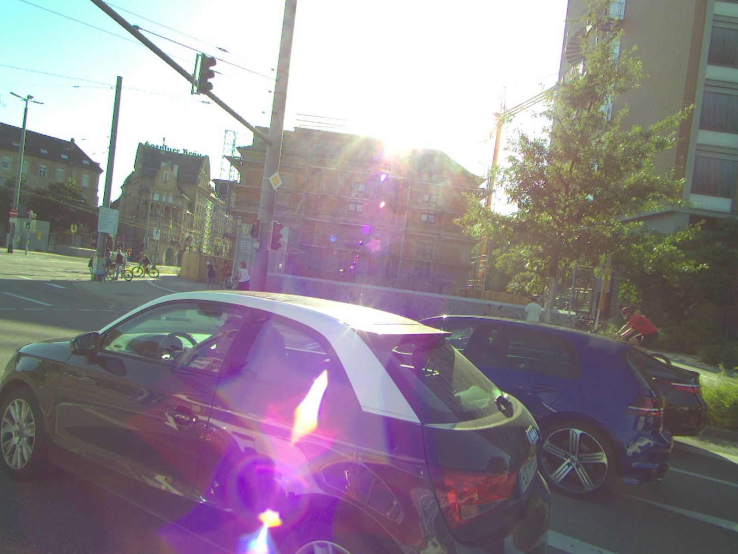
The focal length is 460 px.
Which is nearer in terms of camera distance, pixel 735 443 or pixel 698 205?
pixel 735 443

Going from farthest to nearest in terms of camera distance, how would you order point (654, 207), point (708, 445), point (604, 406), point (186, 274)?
point (186, 274) > point (654, 207) > point (708, 445) > point (604, 406)

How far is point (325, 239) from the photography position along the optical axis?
37381 mm

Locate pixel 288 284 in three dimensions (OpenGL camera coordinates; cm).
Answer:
(-377, -34, -2101)

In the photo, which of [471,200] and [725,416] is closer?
[725,416]

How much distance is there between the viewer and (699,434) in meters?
6.04

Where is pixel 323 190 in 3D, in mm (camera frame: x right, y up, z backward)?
(-3813, 6775, -37382)

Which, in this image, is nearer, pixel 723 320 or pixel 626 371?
pixel 626 371

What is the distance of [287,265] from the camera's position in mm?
29242

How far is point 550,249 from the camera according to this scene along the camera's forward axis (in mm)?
9319

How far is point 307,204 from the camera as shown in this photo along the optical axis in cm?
3814

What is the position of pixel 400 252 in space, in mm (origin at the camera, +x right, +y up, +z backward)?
(2588, 1978, -38417)

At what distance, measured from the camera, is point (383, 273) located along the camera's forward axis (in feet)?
122

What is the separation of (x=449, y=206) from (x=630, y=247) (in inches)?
1197

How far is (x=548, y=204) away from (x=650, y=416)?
5932 mm

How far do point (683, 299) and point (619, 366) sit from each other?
84.6 ft

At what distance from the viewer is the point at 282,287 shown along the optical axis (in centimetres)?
2105

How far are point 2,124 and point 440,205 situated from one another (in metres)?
80.5

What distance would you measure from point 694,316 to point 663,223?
581 centimetres

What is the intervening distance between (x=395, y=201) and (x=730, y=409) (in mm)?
31808

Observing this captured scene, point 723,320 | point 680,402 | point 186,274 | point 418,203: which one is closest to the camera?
point 680,402

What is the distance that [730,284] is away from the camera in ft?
72.8

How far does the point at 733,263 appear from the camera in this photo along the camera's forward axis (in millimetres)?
22855
